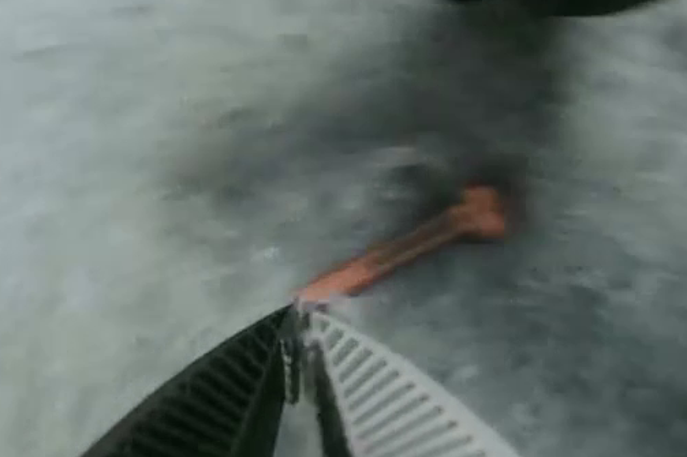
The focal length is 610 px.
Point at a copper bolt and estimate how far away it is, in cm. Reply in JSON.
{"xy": [413, 239], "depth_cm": 19.7}
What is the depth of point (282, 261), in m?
0.219
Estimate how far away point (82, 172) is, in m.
0.276
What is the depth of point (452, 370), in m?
0.186
